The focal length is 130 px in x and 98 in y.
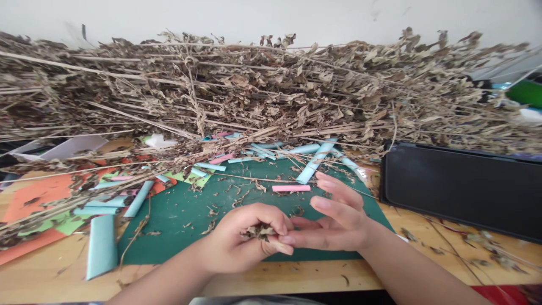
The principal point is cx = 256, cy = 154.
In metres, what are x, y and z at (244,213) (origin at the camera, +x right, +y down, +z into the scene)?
(-0.010, 0.067, 0.116)

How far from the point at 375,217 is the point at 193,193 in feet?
1.120

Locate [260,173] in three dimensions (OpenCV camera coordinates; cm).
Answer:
(1.1, 5.8, 30.0)

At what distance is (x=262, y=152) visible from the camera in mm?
320

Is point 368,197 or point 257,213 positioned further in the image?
point 368,197

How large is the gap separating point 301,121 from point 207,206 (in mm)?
286

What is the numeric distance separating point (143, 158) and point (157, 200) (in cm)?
14.6

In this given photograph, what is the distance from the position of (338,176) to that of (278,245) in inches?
9.71

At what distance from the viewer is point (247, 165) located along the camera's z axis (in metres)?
0.320

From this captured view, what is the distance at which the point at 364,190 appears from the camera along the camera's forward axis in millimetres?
269

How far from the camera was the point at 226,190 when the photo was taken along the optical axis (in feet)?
0.905

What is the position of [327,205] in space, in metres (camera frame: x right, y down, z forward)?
(0.052, 0.050, 0.098)

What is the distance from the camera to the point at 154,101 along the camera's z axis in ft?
0.923

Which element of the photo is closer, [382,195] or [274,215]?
[274,215]

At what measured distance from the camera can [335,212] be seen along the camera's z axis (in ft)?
0.321

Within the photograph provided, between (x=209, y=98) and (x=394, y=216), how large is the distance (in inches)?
19.02

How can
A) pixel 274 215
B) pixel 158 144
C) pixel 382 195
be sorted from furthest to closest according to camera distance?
pixel 158 144 > pixel 382 195 > pixel 274 215

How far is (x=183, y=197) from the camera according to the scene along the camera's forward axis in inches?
10.69

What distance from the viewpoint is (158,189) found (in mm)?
284

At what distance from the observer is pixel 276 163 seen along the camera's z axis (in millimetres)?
317

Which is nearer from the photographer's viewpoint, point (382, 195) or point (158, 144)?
point (382, 195)

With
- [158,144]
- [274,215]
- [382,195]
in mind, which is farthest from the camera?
[158,144]

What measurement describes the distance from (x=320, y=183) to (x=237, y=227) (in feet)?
0.288
